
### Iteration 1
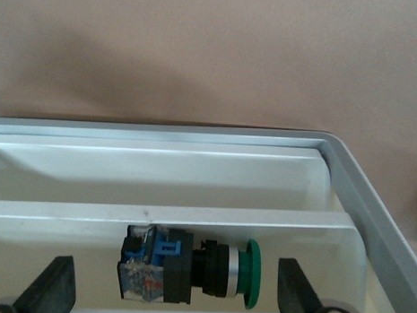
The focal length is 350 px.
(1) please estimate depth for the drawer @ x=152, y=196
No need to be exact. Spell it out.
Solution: eleven inches
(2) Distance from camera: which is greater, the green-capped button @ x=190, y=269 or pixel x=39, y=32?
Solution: pixel x=39, y=32
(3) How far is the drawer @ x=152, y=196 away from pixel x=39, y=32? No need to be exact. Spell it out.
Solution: six inches

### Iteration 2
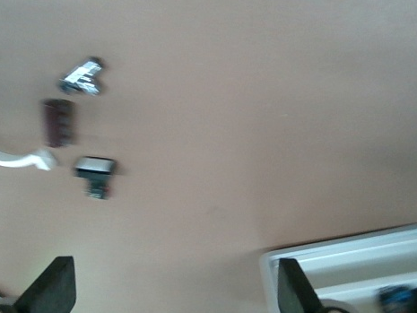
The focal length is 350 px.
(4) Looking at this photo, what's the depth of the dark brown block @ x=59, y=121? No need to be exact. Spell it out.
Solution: eighteen inches

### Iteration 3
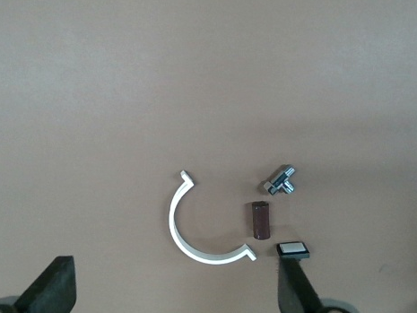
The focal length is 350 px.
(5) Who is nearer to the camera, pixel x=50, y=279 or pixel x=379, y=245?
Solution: pixel x=50, y=279
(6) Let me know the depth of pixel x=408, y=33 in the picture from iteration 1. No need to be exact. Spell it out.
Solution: nine inches
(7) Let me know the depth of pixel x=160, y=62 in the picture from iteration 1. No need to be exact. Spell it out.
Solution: nine inches
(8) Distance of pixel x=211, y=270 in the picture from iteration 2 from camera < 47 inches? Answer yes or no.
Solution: yes
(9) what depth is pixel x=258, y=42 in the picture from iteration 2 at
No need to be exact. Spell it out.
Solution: sixteen inches
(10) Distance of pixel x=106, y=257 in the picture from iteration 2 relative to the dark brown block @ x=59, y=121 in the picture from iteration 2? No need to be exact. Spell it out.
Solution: ten inches
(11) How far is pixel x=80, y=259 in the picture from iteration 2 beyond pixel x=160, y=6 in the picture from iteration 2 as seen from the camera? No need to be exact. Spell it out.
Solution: seven inches
